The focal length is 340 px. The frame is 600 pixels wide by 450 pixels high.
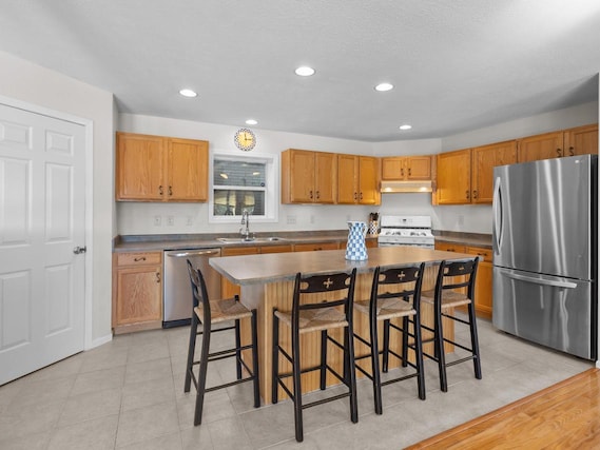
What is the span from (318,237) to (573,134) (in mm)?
3181

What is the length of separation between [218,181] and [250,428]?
3.38m

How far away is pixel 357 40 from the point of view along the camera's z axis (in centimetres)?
234

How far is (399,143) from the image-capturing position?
5583 mm

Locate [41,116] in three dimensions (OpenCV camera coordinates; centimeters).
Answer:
(-211, -89, 271)

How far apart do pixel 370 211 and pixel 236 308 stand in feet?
12.8

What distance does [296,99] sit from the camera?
3.57 m

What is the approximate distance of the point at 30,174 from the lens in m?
2.63

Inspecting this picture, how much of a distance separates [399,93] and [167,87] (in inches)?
90.1

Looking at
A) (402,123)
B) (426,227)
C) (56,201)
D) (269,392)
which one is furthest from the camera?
(426,227)

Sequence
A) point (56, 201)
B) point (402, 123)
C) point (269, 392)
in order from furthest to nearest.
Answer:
point (402, 123) > point (56, 201) > point (269, 392)

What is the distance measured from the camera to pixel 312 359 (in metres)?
2.44

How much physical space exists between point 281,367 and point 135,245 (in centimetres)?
238

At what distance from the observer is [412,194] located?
5547mm

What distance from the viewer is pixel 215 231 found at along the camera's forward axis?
4.61 meters

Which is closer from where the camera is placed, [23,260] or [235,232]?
[23,260]

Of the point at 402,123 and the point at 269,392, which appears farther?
the point at 402,123

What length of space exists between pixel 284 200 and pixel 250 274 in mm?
2981

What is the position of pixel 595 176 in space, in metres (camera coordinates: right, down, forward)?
(2.50, -0.41, 2.88)

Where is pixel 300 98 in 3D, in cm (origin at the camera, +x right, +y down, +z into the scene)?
(0, -134, 354)

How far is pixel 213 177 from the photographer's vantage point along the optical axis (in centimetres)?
463

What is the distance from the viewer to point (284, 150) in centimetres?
501

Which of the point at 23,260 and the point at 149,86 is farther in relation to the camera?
the point at 149,86
